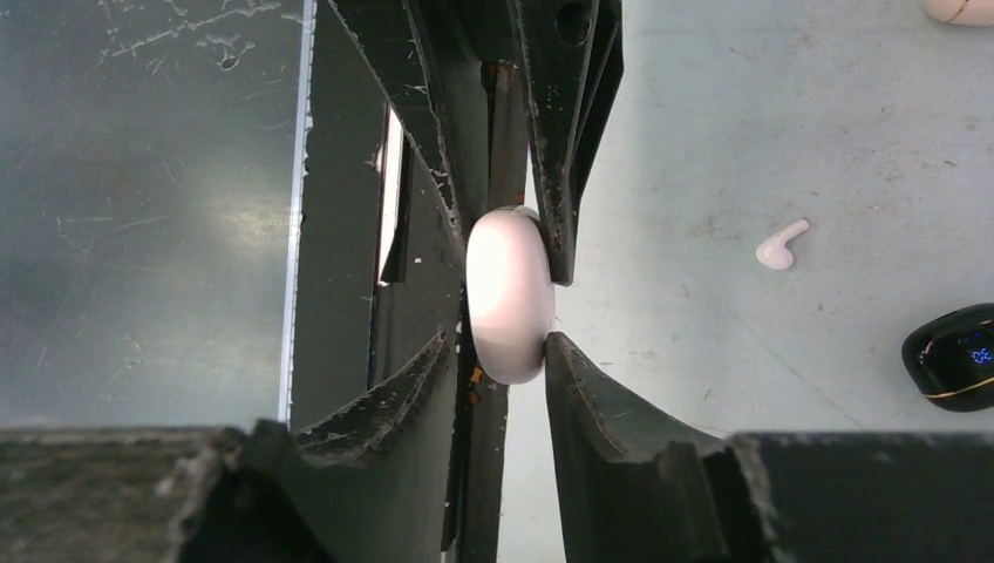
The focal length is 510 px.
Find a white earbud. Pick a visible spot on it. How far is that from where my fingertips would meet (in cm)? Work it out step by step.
Where the fingertips would meet: at (498, 343), depth ≈ 14.9 cm
White earbud: at (775, 257), depth ≈ 26.4 cm
Ahead = object depth − fingertip depth = 26.4 − 14.9 = 11.5 cm
Right of the fingertips ≈ 14.5 cm
Down from the fingertips ≈ -3.1 cm
Straight-line distance = √(ahead² + right² + down²) = √(11.5² + 14.5² + (-3.1)²) = 18.8 cm
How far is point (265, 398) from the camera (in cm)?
35.4
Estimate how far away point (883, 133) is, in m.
0.26
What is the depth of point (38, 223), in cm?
40.7
